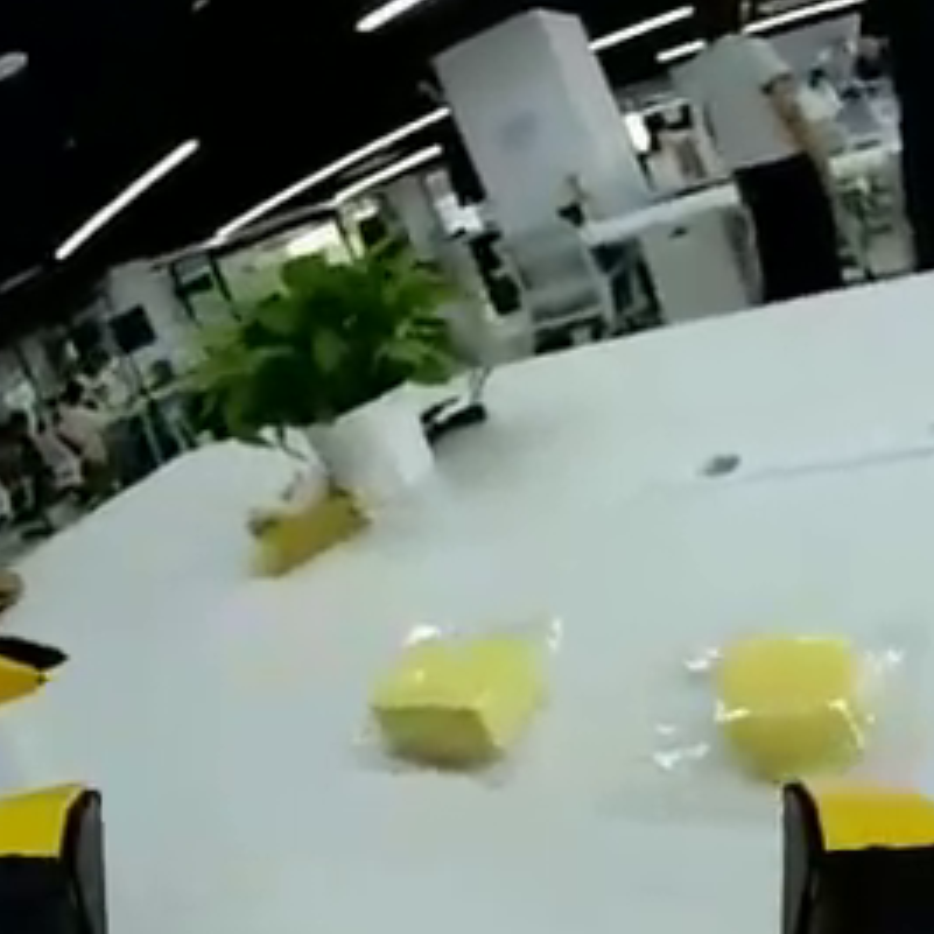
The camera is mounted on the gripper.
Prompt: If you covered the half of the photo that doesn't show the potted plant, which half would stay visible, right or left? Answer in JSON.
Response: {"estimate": "left"}

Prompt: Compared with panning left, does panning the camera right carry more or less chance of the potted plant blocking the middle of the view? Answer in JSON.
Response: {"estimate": "less"}

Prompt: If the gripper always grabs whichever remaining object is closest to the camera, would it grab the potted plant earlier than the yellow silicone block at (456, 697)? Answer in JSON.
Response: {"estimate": "no"}

